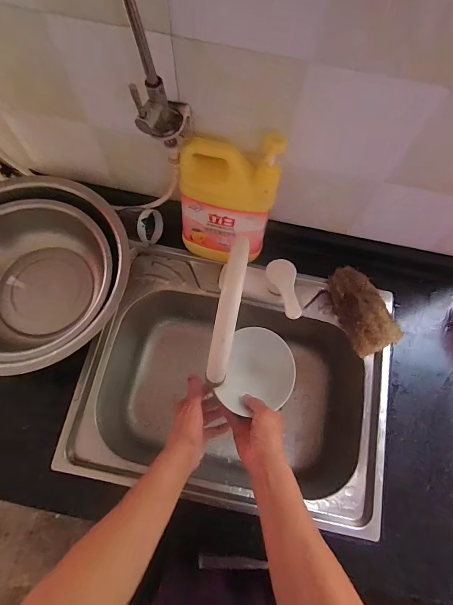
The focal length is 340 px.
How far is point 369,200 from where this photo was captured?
1.774 ft

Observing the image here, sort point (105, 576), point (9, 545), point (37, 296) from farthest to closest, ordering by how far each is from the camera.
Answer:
point (9, 545), point (37, 296), point (105, 576)

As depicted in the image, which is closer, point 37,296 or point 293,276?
point 293,276

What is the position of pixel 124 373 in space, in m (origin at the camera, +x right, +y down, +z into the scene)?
(-0.202, 0.142, 0.670)

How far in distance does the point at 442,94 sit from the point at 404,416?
479 mm

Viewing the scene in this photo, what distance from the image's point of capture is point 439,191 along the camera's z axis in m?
0.50

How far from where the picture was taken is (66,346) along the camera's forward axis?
1.683 ft

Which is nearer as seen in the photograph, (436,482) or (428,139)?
(428,139)

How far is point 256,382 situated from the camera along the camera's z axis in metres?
0.54

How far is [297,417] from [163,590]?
1.260 feet

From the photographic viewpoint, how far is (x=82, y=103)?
493mm

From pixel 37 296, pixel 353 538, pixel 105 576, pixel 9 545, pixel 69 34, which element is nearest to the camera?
pixel 105 576

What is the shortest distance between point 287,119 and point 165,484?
0.48 meters

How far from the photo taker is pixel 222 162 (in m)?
0.47

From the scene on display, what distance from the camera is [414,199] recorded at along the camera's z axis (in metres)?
0.53

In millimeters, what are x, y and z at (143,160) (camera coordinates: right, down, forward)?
(-142, -243, 576)

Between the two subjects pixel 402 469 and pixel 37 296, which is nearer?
pixel 402 469

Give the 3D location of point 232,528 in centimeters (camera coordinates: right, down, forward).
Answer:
(1.0, 39.7, 59.2)

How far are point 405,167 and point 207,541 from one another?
26.27 inches

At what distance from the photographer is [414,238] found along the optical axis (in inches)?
23.47

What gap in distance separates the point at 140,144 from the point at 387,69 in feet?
1.20

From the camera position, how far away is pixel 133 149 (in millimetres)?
560

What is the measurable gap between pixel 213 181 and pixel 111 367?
369 millimetres
